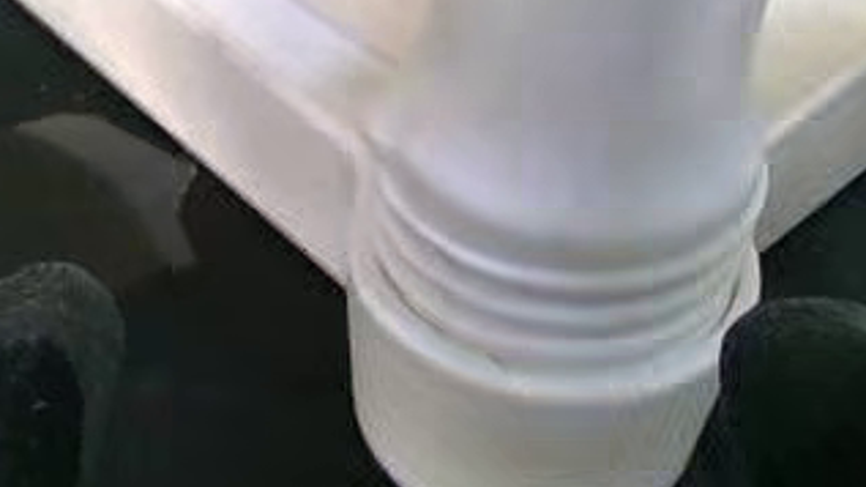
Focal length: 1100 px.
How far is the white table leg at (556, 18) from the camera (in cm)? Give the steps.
True size ≈ 3.2 cm
Opposite edges: (432, 4), (752, 40)
Size in the image = √((752 − 432)² + (40 − 4)²) = 322 px
Distance = focal length × true size ÷ size in the image = 1100 × 3.2 ÷ 322 = 10.9 cm
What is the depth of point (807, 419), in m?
0.087
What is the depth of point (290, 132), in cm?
16.7
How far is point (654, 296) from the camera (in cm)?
11.6
